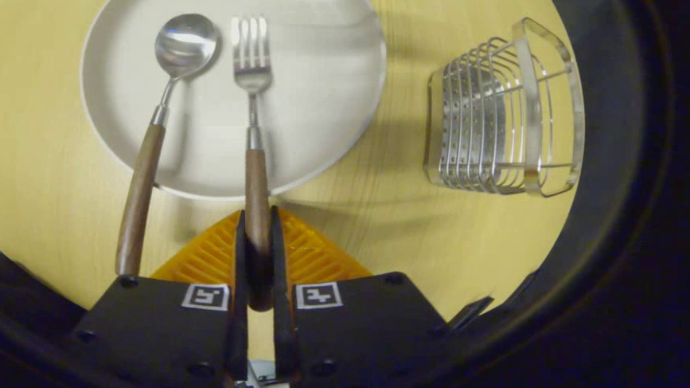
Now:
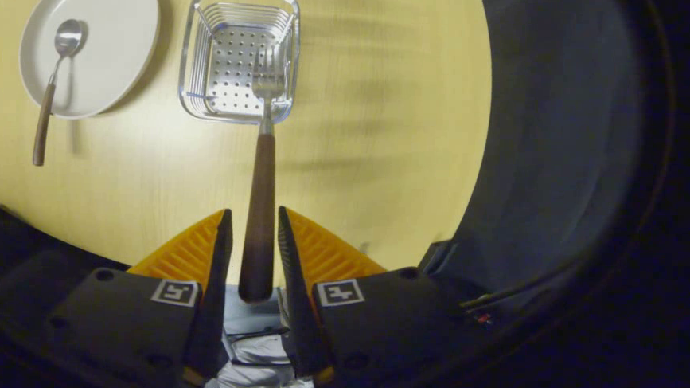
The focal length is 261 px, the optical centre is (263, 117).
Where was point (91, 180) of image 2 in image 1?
hidden
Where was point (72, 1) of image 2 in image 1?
out of view
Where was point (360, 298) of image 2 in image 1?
on the gripper
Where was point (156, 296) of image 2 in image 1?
on the gripper
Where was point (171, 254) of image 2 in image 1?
on the gripper
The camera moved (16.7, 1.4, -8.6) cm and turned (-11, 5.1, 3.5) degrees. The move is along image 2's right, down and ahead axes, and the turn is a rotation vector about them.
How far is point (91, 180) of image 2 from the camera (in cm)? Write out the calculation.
Same point in image 1: hidden, so can't triangulate
Depth by eye ~ 26.7 cm
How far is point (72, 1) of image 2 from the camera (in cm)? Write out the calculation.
Same point in image 1: out of view, so can't triangulate
Depth by eye ~ 24.6 cm
